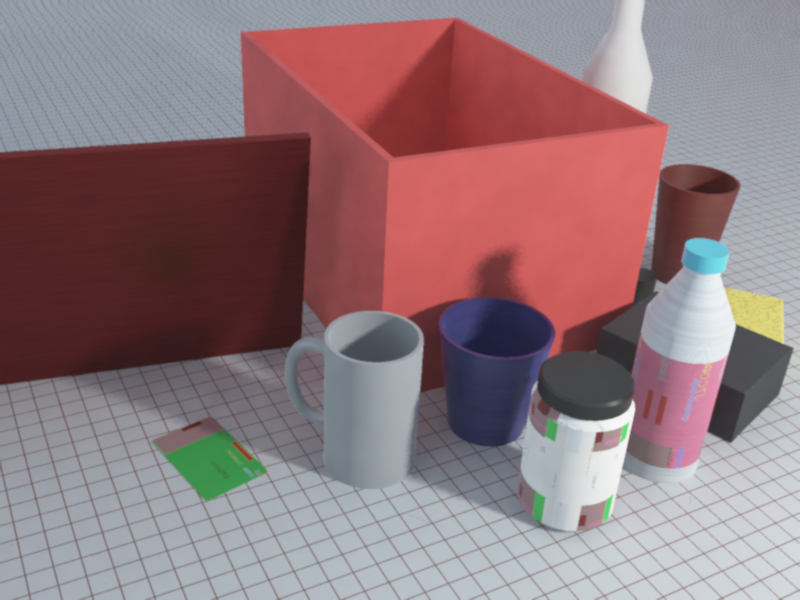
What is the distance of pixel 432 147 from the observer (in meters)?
1.129

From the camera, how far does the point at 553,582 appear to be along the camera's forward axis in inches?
24.42

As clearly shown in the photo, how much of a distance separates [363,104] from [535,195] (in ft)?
1.233

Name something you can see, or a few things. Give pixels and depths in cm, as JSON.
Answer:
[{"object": "card", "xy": [209, 458], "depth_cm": 71.1}, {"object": "jar", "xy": [576, 440], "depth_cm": 61.4}]

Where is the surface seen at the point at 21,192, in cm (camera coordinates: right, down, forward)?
(-27.5, -7.8, 66.5)

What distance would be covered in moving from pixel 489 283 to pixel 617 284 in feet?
0.464

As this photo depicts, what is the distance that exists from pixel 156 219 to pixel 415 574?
13.11 inches

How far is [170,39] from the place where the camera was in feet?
5.666

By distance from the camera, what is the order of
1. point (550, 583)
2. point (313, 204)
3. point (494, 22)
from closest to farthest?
point (550, 583) → point (313, 204) → point (494, 22)

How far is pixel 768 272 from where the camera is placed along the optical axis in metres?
1.026

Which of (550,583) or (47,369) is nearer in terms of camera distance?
(550,583)

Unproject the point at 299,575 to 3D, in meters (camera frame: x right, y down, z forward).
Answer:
(-0.068, 0.185, 0.615)

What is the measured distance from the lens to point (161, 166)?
68.4 centimetres

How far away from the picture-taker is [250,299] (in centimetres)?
79.7

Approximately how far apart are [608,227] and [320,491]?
0.338 meters

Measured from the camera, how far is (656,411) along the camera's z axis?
2.243ft

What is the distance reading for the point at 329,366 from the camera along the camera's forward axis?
2.150 ft

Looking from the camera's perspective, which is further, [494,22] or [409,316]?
[494,22]
